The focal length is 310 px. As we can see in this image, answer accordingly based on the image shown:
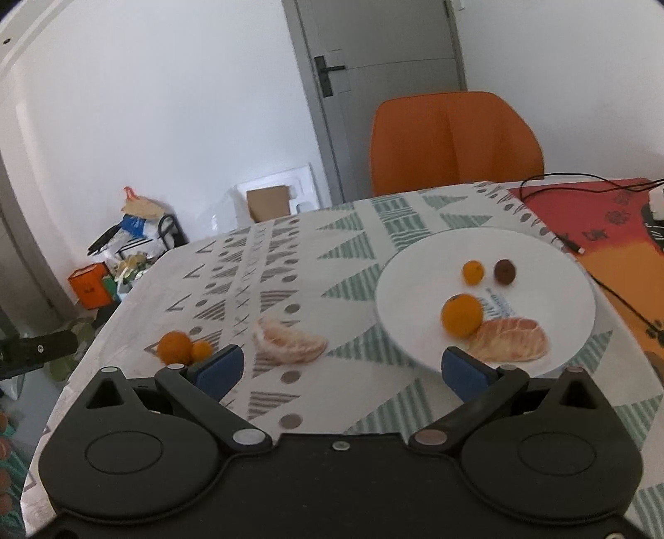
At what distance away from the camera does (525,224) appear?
0.362m

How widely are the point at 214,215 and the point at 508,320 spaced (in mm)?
1669

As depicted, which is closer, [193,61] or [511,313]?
[511,313]

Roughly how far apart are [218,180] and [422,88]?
4.199 ft

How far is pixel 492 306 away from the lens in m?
0.274

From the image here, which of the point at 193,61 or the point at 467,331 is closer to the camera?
the point at 467,331

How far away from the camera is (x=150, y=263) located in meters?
1.612

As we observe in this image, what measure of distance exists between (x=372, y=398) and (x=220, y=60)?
1.785 metres

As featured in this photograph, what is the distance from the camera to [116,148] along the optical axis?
1490 millimetres

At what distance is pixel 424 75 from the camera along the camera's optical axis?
1.383 m

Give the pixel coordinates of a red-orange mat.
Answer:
(614, 232)

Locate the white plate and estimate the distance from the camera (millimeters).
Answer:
(552,290), 251 millimeters

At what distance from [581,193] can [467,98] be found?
43.2 cm

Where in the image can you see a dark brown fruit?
(505, 272)

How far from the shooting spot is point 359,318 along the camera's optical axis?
1.011ft

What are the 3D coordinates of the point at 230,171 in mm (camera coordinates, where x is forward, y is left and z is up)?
(1665, 645, 604)

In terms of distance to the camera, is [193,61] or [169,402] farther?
[193,61]

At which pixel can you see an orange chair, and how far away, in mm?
[455, 141], 731 mm

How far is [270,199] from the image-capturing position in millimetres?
1718

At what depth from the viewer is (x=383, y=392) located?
9.23 inches

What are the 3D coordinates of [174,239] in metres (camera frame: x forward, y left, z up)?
(1.762, 1.063, 0.224)
